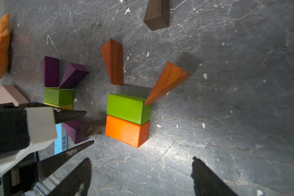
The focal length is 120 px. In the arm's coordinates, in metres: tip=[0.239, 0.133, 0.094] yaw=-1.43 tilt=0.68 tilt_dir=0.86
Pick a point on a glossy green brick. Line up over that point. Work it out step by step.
Glossy green brick: at (126, 108)
Spot straight below the gripper: (174, 134)
Offset right in the image ≈ -0.058 m
Offset up in the image ≈ 0.033 m
Image right, in the arm's axes = (cos(yaw), sin(yaw)) = (cos(-1.43), sin(-1.43)) = (0.140, -0.990)
Image up, in the arm's axes = (-sin(yaw), cos(yaw)) = (0.990, 0.140)
Move = offset right × image right + offset up × image up = -0.058 × (0.140, -0.990) + 0.033 × (0.990, 0.140) = (0.025, 0.062) m
Target = tip + move = (0.239, 0.133) + (0.025, 0.062) = (0.264, 0.195) m
Length of the move = √(0.025² + 0.062²) = 0.067 m
Lined up to begin with (within 0.02 m)? 0.067 ≥ 0.02, so no
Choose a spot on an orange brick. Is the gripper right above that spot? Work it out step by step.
Orange brick: at (124, 130)
Spot straight below the gripper: (174, 134)
Offset right in the image ≈ -0.061 m
Offset up in the image ≈ 0.005 m
Image right, in the arm's axes = (cos(yaw), sin(yaw)) = (cos(-1.43), sin(-1.43)) = (0.140, -0.990)
Image up, in the arm's axes = (-sin(yaw), cos(yaw)) = (0.990, 0.140)
Move = offset right × image right + offset up × image up = -0.061 × (0.140, -0.990) + 0.005 × (0.990, 0.140) = (-0.004, 0.061) m
Target = tip + move = (0.239, 0.133) + (-0.004, 0.061) = (0.235, 0.194) m
Length of the move = √((-0.004)² + 0.061²) = 0.061 m
Lined up (within 0.02 m)? 0.061 ≥ 0.02, so no
